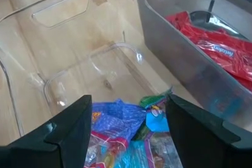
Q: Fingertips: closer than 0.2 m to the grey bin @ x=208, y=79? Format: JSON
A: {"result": true}
